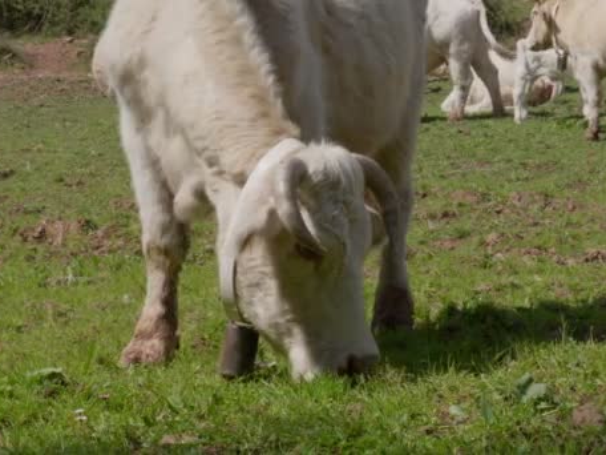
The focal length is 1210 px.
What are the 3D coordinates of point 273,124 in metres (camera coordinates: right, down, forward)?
(-0.13, -0.46, 5.46)

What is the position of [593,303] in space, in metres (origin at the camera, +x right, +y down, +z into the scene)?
(1.79, 0.47, 7.39)

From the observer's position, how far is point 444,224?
426 inches

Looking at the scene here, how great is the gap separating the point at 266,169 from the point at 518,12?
88.0 feet

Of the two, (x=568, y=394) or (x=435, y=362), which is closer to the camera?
(x=568, y=394)

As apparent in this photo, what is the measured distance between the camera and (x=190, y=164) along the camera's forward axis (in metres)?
5.92

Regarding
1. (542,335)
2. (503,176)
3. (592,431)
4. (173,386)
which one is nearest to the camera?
(592,431)

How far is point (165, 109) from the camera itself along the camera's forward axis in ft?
19.8

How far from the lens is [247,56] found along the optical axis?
18.3 ft

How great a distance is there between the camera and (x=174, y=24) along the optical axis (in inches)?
232

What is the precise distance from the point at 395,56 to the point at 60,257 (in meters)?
4.45

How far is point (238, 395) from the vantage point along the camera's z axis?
5254 mm

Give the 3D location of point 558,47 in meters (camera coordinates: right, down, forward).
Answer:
(3.80, -2.68, 17.87)

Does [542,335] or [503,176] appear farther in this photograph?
[503,176]

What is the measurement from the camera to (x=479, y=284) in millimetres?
8269

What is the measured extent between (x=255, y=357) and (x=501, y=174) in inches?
309

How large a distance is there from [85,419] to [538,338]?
8.45ft

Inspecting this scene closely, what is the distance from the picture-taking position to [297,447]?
172 inches

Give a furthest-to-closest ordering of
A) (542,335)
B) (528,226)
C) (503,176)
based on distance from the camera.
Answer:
(503,176), (528,226), (542,335)

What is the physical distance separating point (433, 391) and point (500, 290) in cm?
300

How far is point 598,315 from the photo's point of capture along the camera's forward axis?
702 cm

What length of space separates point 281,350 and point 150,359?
4.28 ft

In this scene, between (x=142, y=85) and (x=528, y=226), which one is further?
(x=528, y=226)
